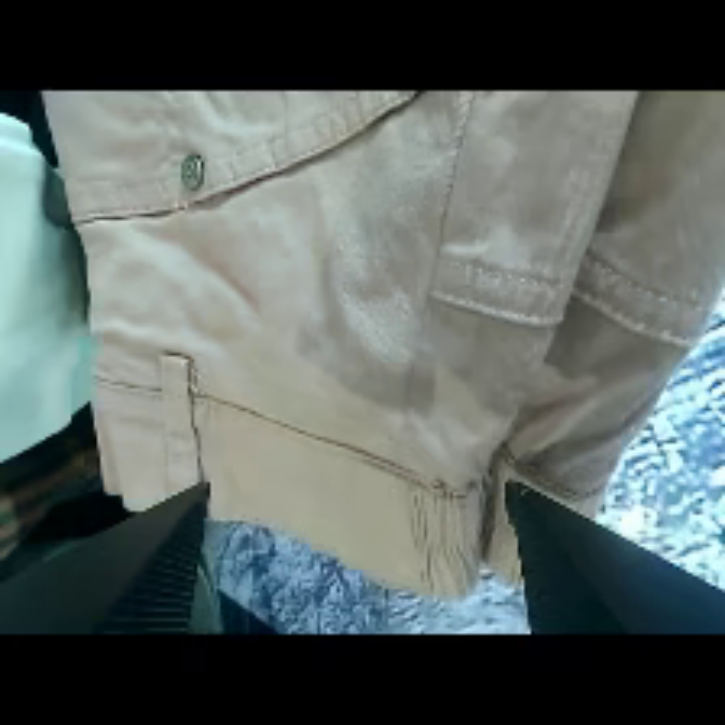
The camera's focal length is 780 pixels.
Query: Where along the depth axis is the surface at (156, 409), counting from the camera? Measure in cm.
Result: 24.5
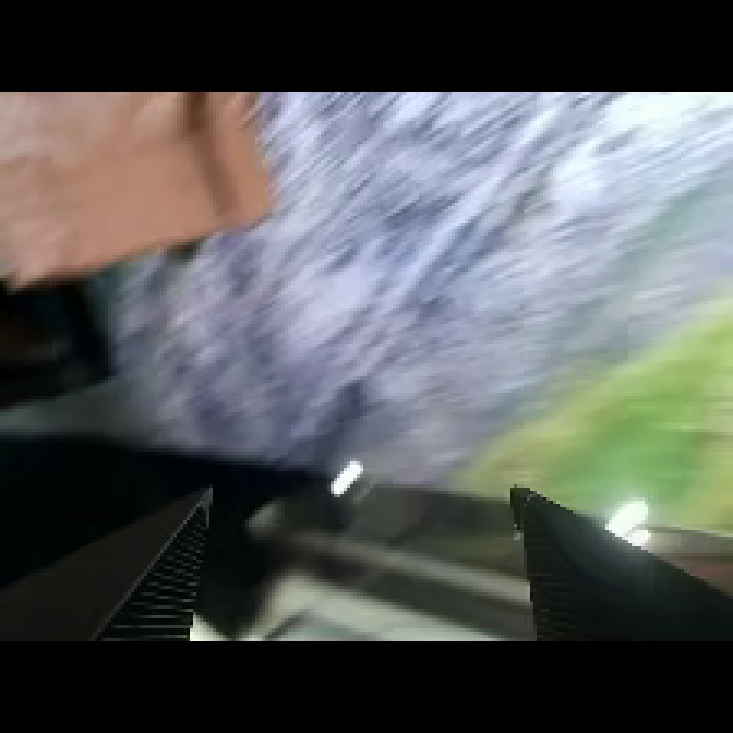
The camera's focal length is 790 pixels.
Query: Where along the depth axis is the surface at (557, 341), counting from the camera? Measure in cm.
Result: 27.7
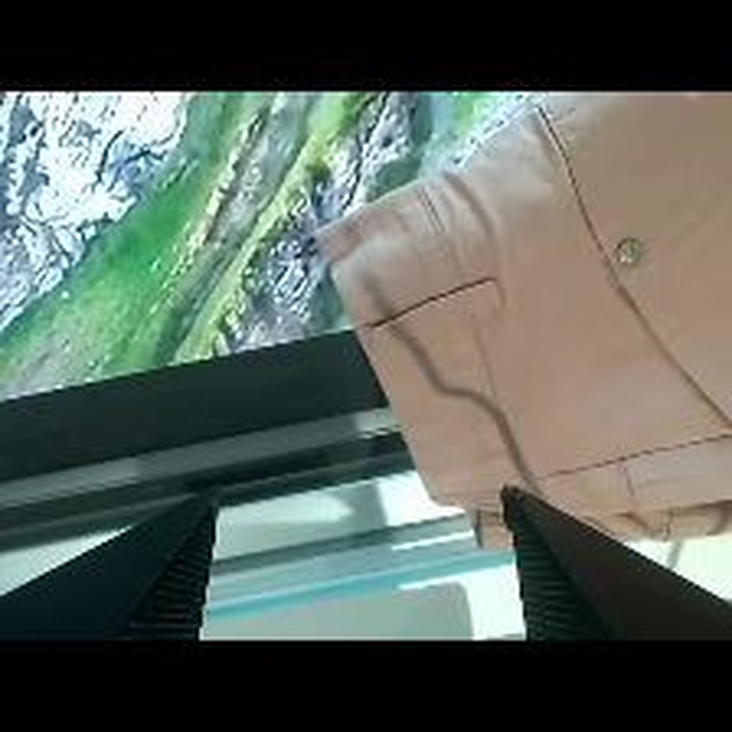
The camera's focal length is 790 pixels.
Query: Where along the depth axis is the surface at (102, 129), counting from the camera? Measure in cm.
Result: 30.4
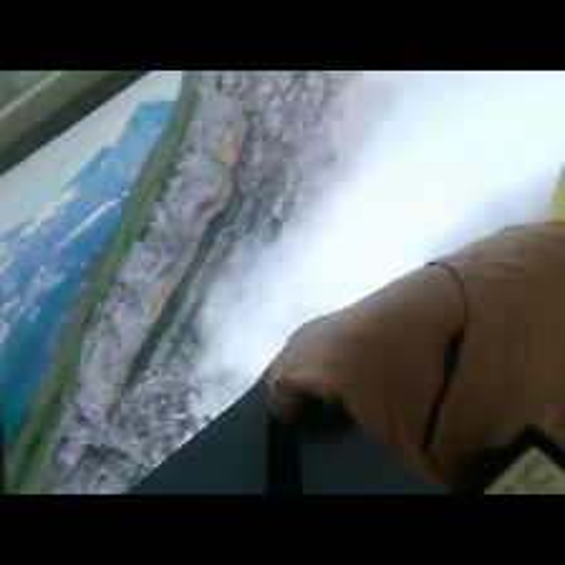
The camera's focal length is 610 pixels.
Query: Where along the depth axis is the surface at (515, 180), counting from the camera? Measure in cm.
Result: 57.2
